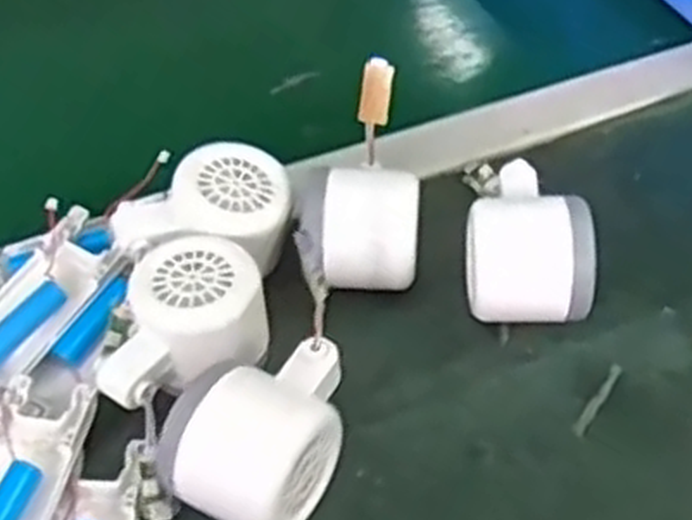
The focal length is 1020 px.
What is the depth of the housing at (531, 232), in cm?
49.5
